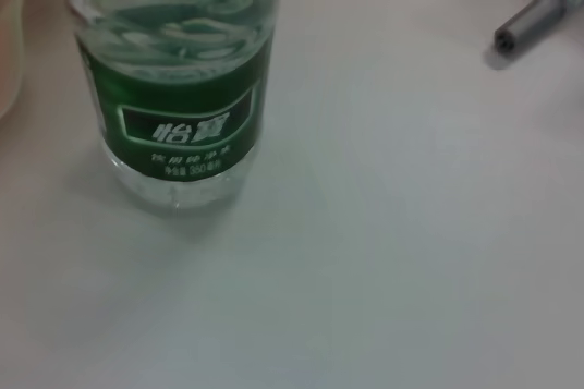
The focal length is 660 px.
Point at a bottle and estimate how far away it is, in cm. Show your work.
Position in the image: (177, 108)
Opposite edges: (95, 105), (264, 105)
Size in pixels = 264 - 95 = 169 px
Actual size: about 5.3 cm
Depth = focal length * actual size / size in pixels = 660 * 5.3 / 169 = 20.7 cm
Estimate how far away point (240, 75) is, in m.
0.19
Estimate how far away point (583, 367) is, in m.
0.23
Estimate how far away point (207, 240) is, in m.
0.25
